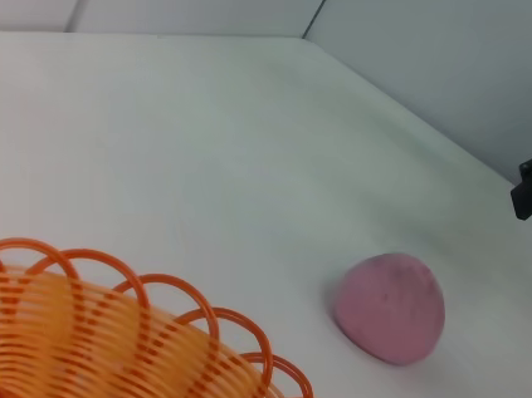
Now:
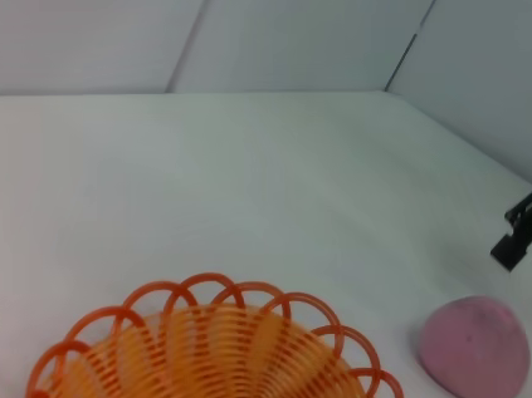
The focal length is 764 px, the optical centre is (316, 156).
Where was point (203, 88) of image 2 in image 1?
[106, 29]
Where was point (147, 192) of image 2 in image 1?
[41, 141]
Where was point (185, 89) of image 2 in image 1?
[86, 29]
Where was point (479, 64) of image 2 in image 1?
[398, 15]
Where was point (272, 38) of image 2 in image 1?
out of view
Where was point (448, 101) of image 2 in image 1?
[366, 51]
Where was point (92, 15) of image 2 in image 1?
out of view
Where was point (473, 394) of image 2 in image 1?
[387, 352]
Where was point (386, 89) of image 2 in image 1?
[304, 37]
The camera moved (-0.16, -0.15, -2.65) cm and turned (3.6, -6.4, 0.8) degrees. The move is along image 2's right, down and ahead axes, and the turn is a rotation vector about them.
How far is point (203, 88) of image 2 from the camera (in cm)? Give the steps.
Same point in image 1: (106, 29)
Lens distortion: small
Without the rotation = (106, 29) rotated by (-3.6, 6.4, -0.8) degrees = (195, 83)
Shift in x = 195 − 203 = -8 px, too small to triangulate
Depth by eye ≈ 65.5 cm
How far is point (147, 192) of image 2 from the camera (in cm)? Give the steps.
Same point in image 1: (41, 141)
Lens distortion: small
Without the rotation = (41, 141) rotated by (-3.6, 6.4, -0.8) degrees = (134, 192)
Shift in x = 134 − 147 = -13 px
Pixels from centre = 134 − 316 = -182 px
Depth = (focal length × move right − pixels from centre × move ahead) / shift = (764 × (-0.16) − (-182) × (-2.65)) / (-13) = (-122.24 − 482.3) / (-13) = -604.54 / (-13) = 46.5 cm
